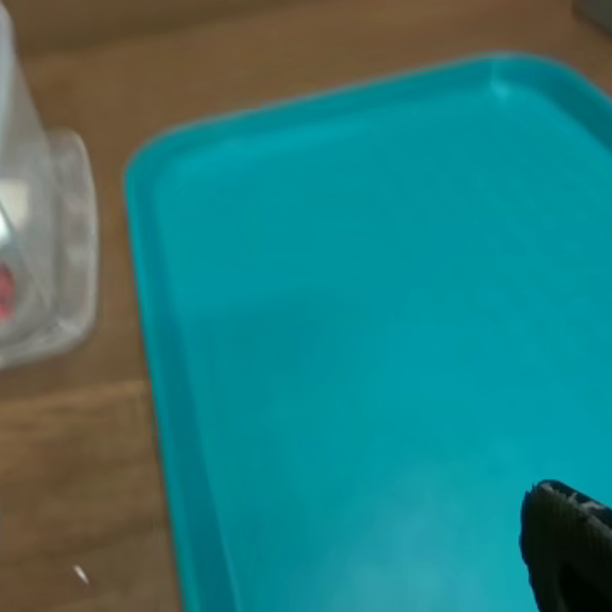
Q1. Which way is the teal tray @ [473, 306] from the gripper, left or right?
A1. Right

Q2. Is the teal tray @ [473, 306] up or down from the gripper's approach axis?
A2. Down

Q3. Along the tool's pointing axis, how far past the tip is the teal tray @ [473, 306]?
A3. About 17.1 centimeters

